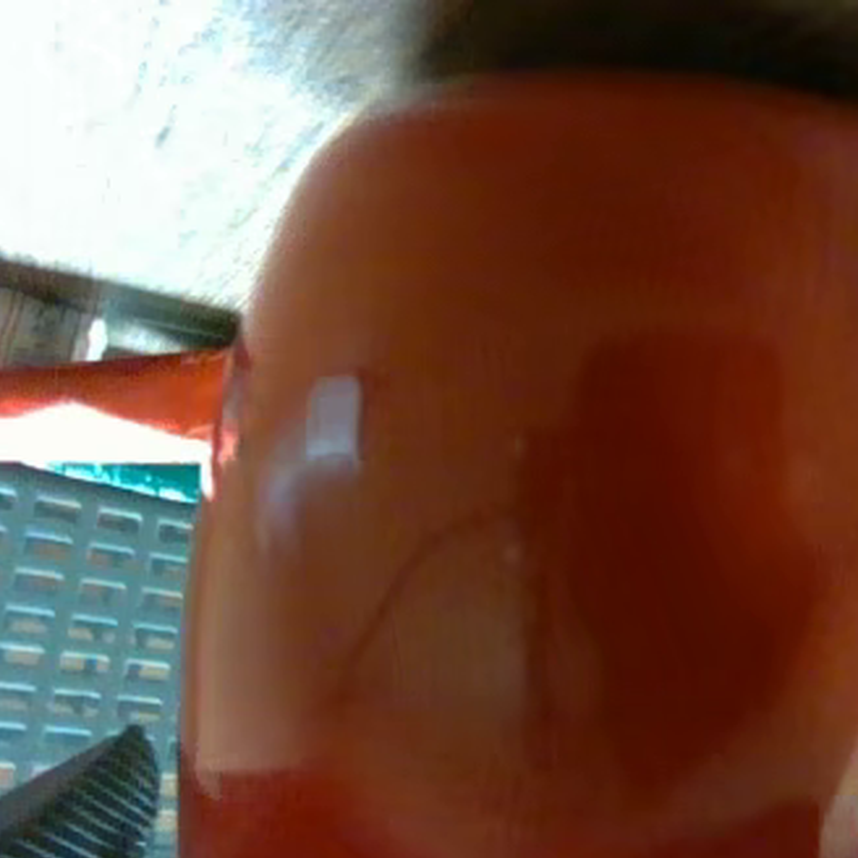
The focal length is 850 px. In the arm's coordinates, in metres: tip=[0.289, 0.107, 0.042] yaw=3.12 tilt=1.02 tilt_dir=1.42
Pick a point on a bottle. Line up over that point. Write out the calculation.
Bottle: pixel (629, 618)
Where the gripper would land: (644, 301)
Error right in the picture ≈ 0.002 m
Error up in the picture ≈ 0.041 m, after correcting for the viewing angle (in raw pixels, the point is below the landing spot)
Picture right, in the arm's axes = (cos(yaw), sin(yaw)) = (cos(3.12), sin(3.12)) = (-1.000, 0.022)
Picture up, in the arm's axes = (-sin(yaw), cos(yaw)) = (-0.022, -1.000)
Move = error right × picture right + error up × picture up = 0.002 × (-1.000, 0.022) + 0.041 × (-0.022, -1.000) = (-0.003, -0.041) m
New position = tip + move = (0.289, 0.107) + (-0.003, -0.041) = (0.286, 0.066) m
Distance to move = √((-0.003)² + (-0.041)²) = 0.041 m
Already lined up (within 0.02 m)? 0.041 ≥ 0.02, so no
